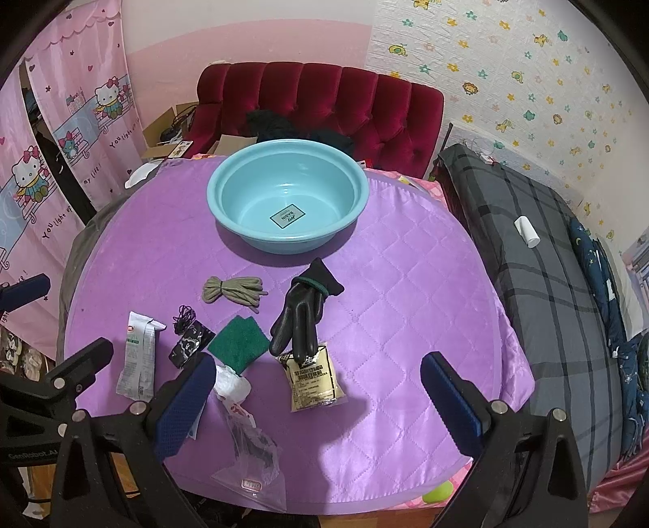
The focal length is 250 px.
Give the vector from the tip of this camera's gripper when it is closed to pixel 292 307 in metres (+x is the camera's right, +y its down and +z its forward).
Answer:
(-0.039, -0.002, 0.209)

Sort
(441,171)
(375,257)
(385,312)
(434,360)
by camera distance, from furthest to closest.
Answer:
(441,171)
(375,257)
(385,312)
(434,360)

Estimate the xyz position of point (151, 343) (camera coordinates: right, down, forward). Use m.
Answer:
(-0.250, 0.091, 0.301)

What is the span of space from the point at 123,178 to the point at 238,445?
1602mm

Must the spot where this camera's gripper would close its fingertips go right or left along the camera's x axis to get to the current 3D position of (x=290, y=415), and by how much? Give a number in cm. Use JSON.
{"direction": "left", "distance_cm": 4.0}

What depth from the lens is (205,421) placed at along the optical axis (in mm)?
276

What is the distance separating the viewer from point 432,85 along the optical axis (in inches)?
35.03

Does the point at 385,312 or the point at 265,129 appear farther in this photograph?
the point at 265,129

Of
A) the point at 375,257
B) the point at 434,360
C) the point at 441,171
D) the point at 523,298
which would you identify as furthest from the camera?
the point at 441,171

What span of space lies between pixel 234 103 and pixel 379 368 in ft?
4.129

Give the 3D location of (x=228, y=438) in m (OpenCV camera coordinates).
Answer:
(-0.122, 0.208, 0.269)

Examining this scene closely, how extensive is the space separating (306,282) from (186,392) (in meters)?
0.279

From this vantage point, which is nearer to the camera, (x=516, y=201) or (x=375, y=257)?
(x=375, y=257)

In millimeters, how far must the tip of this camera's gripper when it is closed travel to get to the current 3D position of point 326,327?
233

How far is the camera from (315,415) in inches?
11.68

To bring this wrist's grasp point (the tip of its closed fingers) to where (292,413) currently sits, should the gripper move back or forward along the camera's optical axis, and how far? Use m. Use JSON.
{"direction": "forward", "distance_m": 0.166}

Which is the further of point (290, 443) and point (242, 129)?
point (242, 129)

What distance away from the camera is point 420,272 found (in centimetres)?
41.7

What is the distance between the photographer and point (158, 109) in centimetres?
103.1

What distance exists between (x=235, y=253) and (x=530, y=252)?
1138 mm

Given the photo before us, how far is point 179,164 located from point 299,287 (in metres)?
0.473

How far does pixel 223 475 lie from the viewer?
240mm

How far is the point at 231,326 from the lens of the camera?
33.7 cm

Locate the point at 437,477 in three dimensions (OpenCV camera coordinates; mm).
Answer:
(172, 287, 250)

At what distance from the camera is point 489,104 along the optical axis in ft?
2.877

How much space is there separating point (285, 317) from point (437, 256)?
30.3cm

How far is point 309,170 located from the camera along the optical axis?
1.559ft
